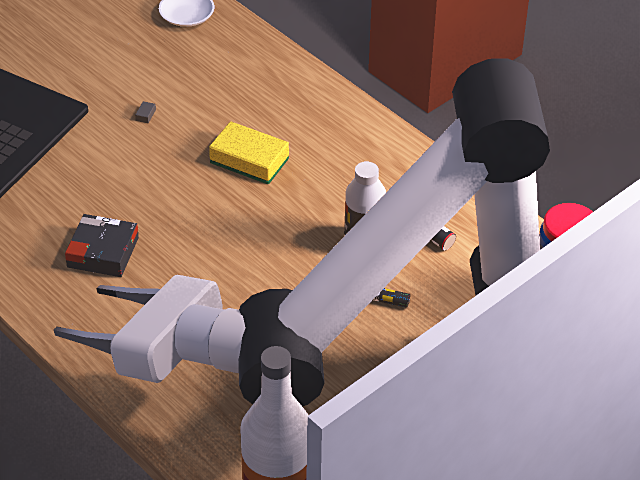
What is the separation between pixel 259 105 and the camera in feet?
7.806

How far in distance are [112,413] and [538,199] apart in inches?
62.10

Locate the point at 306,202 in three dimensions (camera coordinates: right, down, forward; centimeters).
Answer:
(-1.8, -5.1, 224.2)

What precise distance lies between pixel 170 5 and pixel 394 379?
1120 mm

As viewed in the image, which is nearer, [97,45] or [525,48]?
[97,45]

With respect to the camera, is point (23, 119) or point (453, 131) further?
point (23, 119)

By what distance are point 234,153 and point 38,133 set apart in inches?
11.17

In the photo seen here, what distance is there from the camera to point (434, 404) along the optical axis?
1.658 m

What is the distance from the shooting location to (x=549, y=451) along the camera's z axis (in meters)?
1.956

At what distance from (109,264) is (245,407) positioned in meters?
0.282

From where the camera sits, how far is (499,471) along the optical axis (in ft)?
6.168

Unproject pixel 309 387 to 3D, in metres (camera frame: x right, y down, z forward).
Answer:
(-0.011, 0.159, 1.779)

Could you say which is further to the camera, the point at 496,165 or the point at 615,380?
the point at 615,380

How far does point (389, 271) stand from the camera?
1.766 m

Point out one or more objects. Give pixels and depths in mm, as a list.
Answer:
- bottle (275,425): 1700 mm
- bowl (186,11): 2522 mm

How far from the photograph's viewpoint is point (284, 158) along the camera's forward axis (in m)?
2.284

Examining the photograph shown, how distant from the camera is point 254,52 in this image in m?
2.462

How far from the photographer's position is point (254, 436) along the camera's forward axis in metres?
1.715
